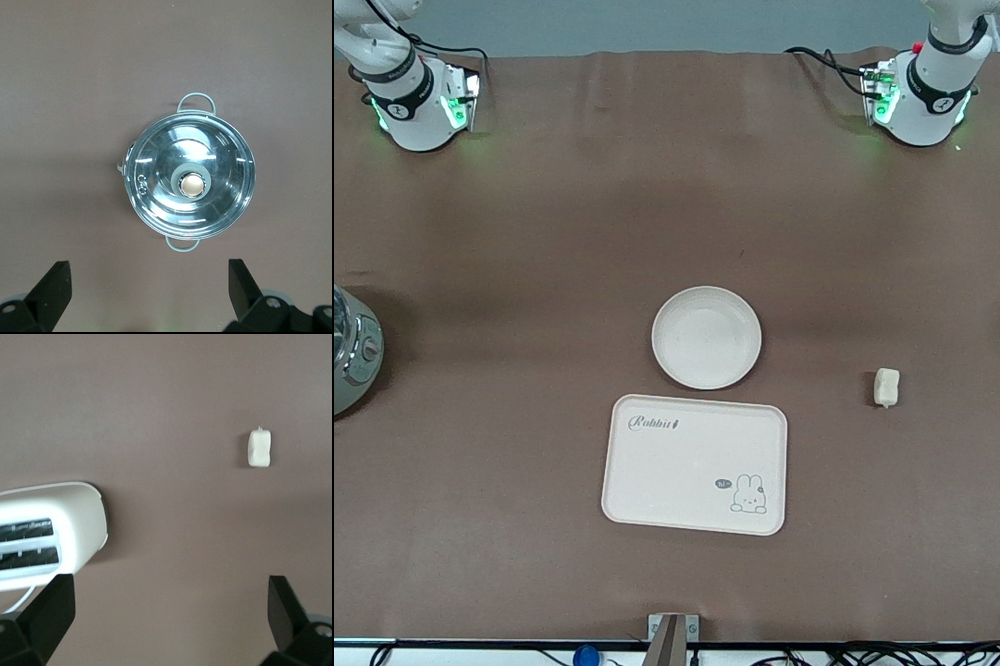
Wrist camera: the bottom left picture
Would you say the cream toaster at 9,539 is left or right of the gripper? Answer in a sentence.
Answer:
The cream toaster at 9,539 lies to the gripper's left.
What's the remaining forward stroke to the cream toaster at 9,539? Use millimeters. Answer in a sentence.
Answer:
The cream toaster at 9,539 lies ahead of the gripper tips, along the gripper axis, by 325 millimeters.
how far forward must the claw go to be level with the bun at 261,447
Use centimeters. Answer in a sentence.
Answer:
The forward offset of the bun at 261,447 from the gripper's fingertips along the approach axis is 41.3 centimeters.
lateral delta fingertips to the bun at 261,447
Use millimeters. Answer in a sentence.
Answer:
The side offset from the fingertips to the bun at 261,447 works out to 129 millimeters to the right.
